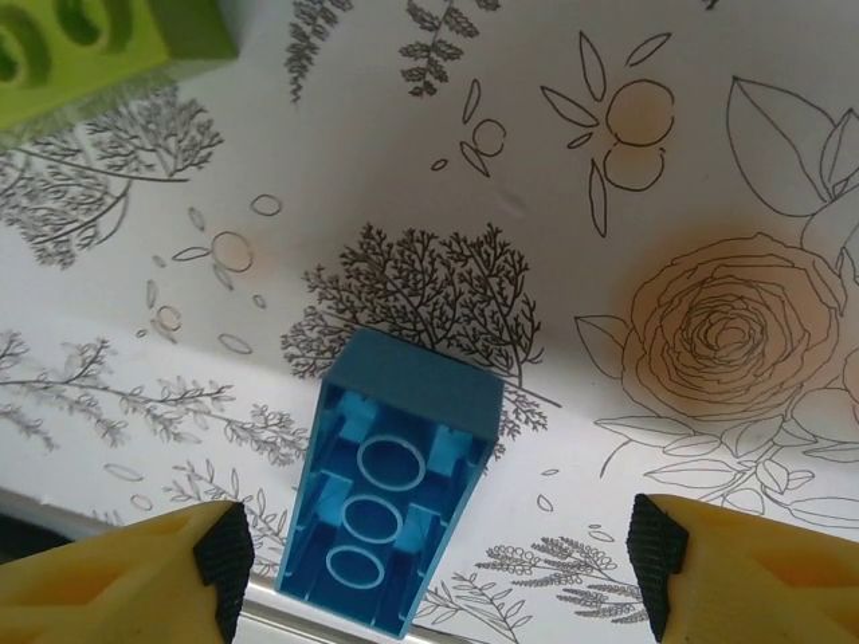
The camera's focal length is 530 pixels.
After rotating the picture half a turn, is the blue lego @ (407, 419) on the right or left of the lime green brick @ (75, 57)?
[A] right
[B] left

B

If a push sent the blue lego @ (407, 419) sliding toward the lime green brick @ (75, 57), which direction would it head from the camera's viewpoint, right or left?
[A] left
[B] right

A

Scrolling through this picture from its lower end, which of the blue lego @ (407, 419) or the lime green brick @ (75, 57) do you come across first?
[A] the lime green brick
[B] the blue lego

B

